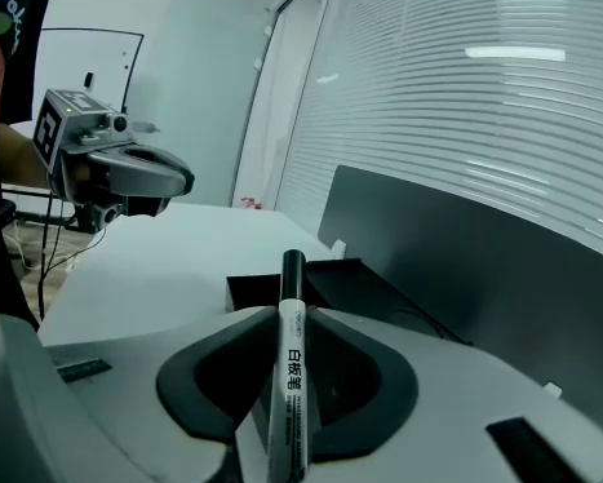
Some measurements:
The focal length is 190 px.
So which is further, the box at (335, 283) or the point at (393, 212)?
I think the point at (393, 212).
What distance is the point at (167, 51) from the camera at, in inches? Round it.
It's roughly 33 inches from the lens.
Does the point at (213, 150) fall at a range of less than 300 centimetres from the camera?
Yep
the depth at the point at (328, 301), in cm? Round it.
The camera is 26 centimetres from the point at (328, 301).
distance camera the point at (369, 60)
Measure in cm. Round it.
43 centimetres or so.
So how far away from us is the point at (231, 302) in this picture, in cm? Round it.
Roughly 23 centimetres from the viewpoint.
